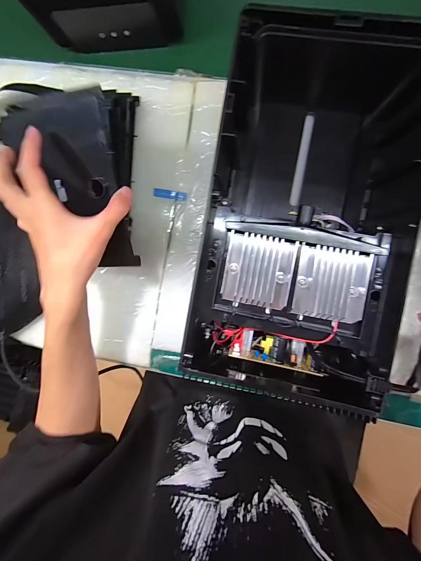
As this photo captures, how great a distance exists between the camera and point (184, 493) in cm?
25.9

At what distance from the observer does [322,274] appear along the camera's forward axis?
0.302m

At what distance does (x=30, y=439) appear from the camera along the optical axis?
0.329 m

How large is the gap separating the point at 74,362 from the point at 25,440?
10.8cm

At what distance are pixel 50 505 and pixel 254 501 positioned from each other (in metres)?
0.172

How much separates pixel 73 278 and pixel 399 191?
36.8 centimetres

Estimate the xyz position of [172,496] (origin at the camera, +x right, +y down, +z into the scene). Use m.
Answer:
(-0.031, 0.174, 0.252)

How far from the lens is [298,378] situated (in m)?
0.307

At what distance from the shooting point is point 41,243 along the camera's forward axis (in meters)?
0.265

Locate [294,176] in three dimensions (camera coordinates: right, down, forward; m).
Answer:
(0.116, -0.147, 0.367)

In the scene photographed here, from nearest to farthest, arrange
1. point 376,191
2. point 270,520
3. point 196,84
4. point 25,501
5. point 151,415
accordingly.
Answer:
1. point 270,520
2. point 25,501
3. point 376,191
4. point 196,84
5. point 151,415

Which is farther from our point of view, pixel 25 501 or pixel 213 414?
pixel 213 414

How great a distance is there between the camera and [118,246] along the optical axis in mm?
296

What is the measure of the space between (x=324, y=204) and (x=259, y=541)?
0.350 metres

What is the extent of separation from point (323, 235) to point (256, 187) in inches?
5.83

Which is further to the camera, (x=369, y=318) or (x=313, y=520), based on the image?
(x=369, y=318)

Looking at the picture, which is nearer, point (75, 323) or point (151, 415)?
point (75, 323)

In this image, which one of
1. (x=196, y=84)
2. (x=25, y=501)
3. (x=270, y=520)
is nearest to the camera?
(x=270, y=520)

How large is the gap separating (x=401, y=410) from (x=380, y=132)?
1.219ft

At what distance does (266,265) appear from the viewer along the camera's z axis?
307 millimetres

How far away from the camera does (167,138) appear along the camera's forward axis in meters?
0.386

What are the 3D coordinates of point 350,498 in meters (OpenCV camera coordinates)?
(0.168, 0.254, 0.359)

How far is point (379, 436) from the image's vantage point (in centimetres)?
78.5
